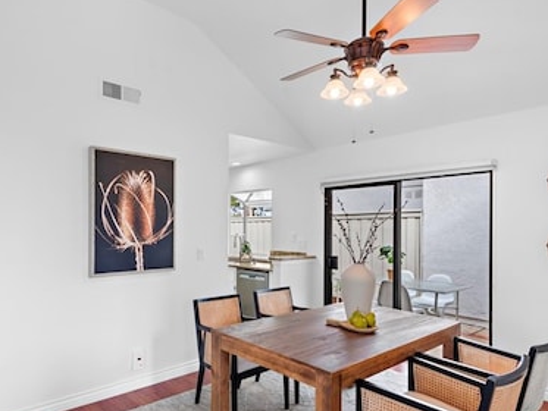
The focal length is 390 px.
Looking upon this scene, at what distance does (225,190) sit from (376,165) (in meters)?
1.71

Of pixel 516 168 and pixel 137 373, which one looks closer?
pixel 137 373

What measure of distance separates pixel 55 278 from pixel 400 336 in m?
2.34

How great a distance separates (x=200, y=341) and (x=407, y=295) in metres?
2.72

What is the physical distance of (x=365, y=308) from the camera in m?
2.61

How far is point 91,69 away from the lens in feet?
9.49

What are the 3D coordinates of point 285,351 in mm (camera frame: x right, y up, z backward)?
(49, -767, -2037)

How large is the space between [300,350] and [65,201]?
194cm

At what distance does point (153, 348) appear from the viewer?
126 inches

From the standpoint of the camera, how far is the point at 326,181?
16.1ft

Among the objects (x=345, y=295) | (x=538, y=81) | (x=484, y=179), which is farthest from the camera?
(x=484, y=179)

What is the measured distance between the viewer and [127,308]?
304 centimetres

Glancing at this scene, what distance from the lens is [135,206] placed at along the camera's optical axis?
10.1ft

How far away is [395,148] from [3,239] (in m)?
3.70

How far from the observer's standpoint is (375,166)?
14.7 feet

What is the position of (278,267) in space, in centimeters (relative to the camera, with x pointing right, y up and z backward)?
(2, -78, -483)

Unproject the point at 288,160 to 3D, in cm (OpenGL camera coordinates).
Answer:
(16, 59, -536)

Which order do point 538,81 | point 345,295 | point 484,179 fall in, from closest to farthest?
1. point 345,295
2. point 538,81
3. point 484,179

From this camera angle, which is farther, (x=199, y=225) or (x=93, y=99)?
(x=199, y=225)

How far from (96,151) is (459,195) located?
4.37 metres

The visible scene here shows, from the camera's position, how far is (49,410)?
2537 millimetres

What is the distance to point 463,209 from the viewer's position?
17.2ft
